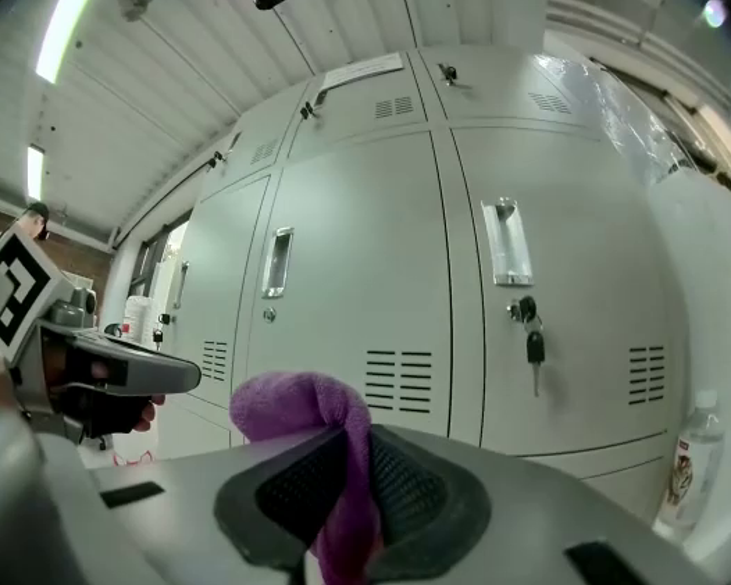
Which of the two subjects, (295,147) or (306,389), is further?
(295,147)

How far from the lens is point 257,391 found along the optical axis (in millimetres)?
101

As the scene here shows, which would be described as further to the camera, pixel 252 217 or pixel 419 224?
pixel 252 217

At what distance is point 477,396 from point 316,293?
200 mm

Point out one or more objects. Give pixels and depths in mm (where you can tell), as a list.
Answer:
- plastic bottle (691,474)
- purple cloth (292,403): 98 mm

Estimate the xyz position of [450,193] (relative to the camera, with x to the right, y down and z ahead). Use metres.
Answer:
(0.097, -0.115, 0.224)

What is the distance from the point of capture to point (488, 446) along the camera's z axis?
14.5 centimetres

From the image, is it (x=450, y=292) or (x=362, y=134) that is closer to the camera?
(x=450, y=292)

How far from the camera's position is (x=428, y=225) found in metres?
0.221

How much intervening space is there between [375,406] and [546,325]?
0.181 metres

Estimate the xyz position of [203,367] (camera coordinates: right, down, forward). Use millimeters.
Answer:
(-264, 117, 276)

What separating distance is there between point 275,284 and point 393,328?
0.546 ft

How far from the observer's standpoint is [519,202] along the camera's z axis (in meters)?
0.197

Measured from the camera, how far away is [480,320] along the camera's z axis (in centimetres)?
18.0

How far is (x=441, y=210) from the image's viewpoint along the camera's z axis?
0.728ft

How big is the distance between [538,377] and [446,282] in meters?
0.124

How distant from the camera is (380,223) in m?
0.241

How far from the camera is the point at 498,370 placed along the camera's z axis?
16.3cm
